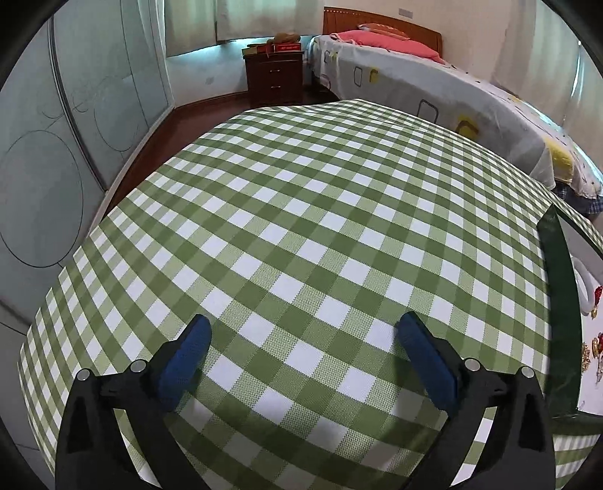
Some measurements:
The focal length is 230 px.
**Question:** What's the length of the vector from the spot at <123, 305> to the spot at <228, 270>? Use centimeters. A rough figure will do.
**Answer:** 8

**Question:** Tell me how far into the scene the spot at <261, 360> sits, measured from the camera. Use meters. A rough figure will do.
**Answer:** 0.10

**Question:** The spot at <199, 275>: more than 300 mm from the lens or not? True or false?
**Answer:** False.

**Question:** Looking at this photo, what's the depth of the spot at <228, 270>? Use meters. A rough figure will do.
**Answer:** 0.13

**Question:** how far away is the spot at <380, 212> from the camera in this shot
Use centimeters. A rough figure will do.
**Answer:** 16

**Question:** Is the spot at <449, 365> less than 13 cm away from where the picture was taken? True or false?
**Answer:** True.

